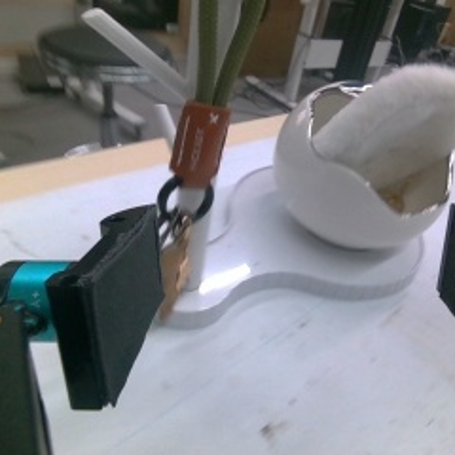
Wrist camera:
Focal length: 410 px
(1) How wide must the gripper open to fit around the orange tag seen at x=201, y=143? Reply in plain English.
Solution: 22 mm, roughly.
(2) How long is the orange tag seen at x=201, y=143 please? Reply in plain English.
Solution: Somewhere around 39 mm.
